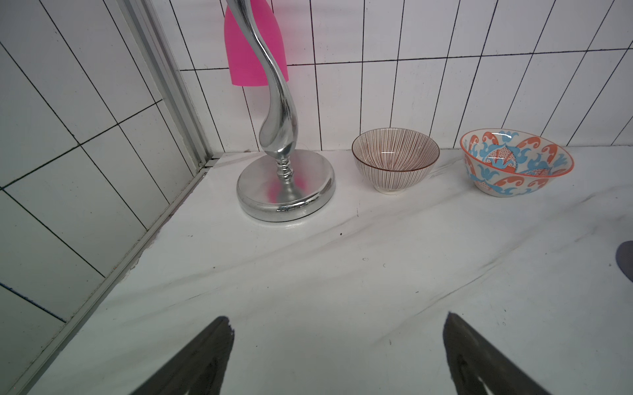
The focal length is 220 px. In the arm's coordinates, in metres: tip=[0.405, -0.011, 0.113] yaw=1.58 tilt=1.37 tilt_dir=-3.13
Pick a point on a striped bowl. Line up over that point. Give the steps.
Striped bowl: pixel (395, 160)
Spot straight below the gripper: (333, 392)
Gap right in the picture ≈ 0.101 m
Gap up in the picture ≈ 0.254 m
Picture right, in the arm's axes = (cos(yaw), sin(yaw)) = (cos(1.58), sin(1.58)) = (-0.009, 1.000)
Picture up, in the arm's axes = (-sin(yaw), cos(yaw)) = (-1.000, -0.009)
Move = gap right × picture right + gap up × picture up = 0.101 × (-0.009, 1.000) + 0.254 × (-1.000, -0.009) = (-0.255, 0.099) m
New position = tip + move = (0.405, -0.011) + (-0.255, 0.099) = (0.150, 0.088) m
Length of the move = √((-0.255)² + 0.099²) = 0.274 m
Lined up before moving (within 0.02 m)? 0.274 ≥ 0.02, so no
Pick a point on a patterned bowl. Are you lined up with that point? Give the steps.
Patterned bowl: pixel (517, 164)
Spot straight below the gripper: (333, 392)
Gap right in the picture ≈ 0.273 m
Gap up in the picture ≈ 0.236 m
Picture right, in the arm's axes = (cos(yaw), sin(yaw)) = (cos(1.58), sin(1.58)) = (-0.009, 1.000)
Picture up, in the arm's axes = (-sin(yaw), cos(yaw)) = (-1.000, -0.009)
Move = gap right × picture right + gap up × picture up = 0.273 × (-0.009, 1.000) + 0.236 × (-1.000, -0.009) = (-0.238, 0.271) m
New position = tip + move = (0.405, -0.011) + (-0.238, 0.271) = (0.167, 0.260) m
Length of the move = √((-0.238)² + 0.271²) = 0.361 m
Lined up (within 0.02 m)? 0.361 ≥ 0.02, so no
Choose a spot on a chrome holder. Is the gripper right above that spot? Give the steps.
Chrome holder: pixel (286, 185)
Spot straight below the gripper: (333, 392)
Gap right in the picture ≈ -0.060 m
Gap up in the picture ≈ 0.213 m
Picture right, in the arm's axes = (cos(yaw), sin(yaw)) = (cos(1.58), sin(1.58)) = (-0.009, 1.000)
Picture up, in the arm's axes = (-sin(yaw), cos(yaw)) = (-1.000, -0.009)
Move = gap right × picture right + gap up × picture up = -0.060 × (-0.009, 1.000) + 0.213 × (-1.000, -0.009) = (-0.212, -0.062) m
New position = tip + move = (0.405, -0.011) + (-0.212, -0.062) = (0.193, -0.073) m
Length of the move = √((-0.212)² + (-0.062)²) = 0.221 m
Lined up (within 0.02 m)? 0.221 ≥ 0.02, so no
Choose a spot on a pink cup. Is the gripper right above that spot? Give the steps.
Pink cup: pixel (272, 33)
Spot straight below the gripper: (333, 392)
Gap right in the picture ≈ -0.074 m
Gap up in the picture ≈ 0.338 m
Picture right, in the arm's axes = (cos(yaw), sin(yaw)) = (cos(1.58), sin(1.58)) = (-0.009, 1.000)
Picture up, in the arm's axes = (-sin(yaw), cos(yaw)) = (-1.000, -0.009)
Move = gap right × picture right + gap up × picture up = -0.074 × (-0.009, 1.000) + 0.338 × (-1.000, -0.009) = (-0.337, -0.077) m
New position = tip + move = (0.405, -0.011) + (-0.337, -0.077) = (0.068, -0.088) m
Length of the move = √((-0.337)² + (-0.077)²) = 0.346 m
Lined up (within 0.02 m)? 0.346 ≥ 0.02, so no
